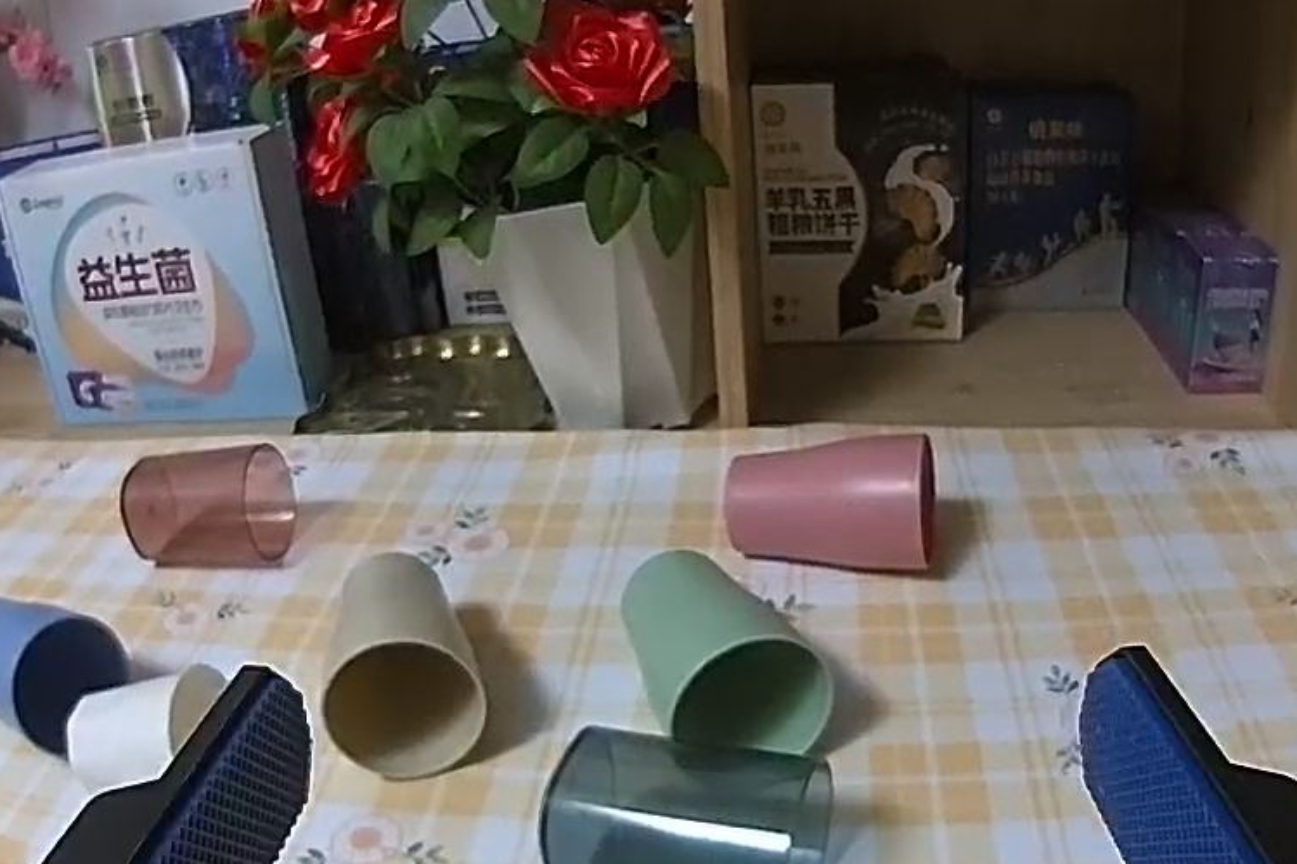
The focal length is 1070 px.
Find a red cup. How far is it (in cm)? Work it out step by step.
Location: (852, 502)
Opposite edges: (726, 503), (934, 503)
Size in the image = 934 - 726 = 208 px
Actual size ≈ 10.9 cm
Depth = focal length × actual size / size in the image = 1070 × 10.9 / 208 = 56.1 cm
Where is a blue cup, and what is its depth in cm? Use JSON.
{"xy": [33, 658], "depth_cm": 42.4}
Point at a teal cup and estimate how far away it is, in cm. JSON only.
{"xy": [660, 831], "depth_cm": 33.8}
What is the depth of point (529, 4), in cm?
54.5
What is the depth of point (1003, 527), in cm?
59.1
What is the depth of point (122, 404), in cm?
85.4
